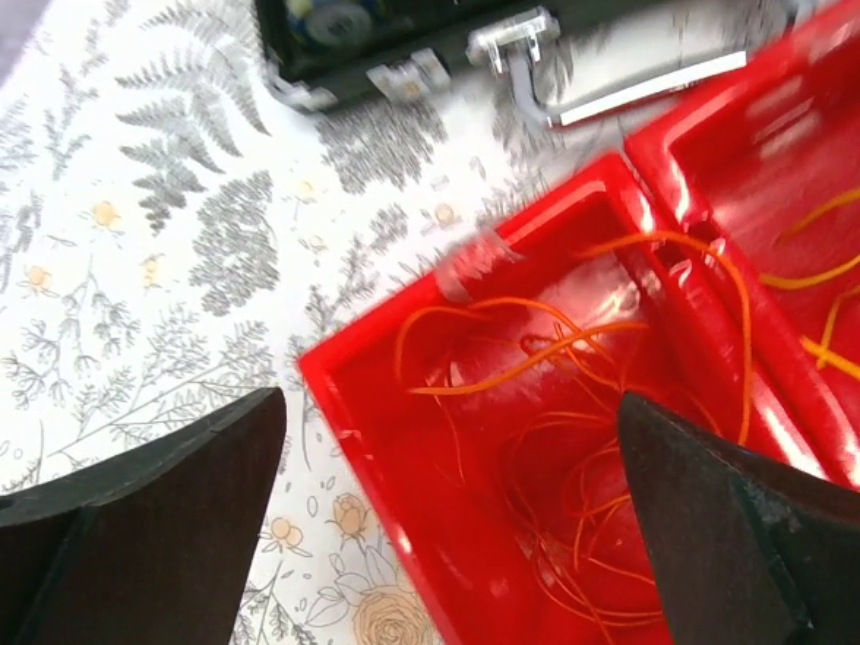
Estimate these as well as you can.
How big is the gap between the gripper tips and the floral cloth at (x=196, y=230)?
approximately 21 cm
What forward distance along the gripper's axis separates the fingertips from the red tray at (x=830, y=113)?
approximately 12 cm
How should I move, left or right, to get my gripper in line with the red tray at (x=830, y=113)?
right
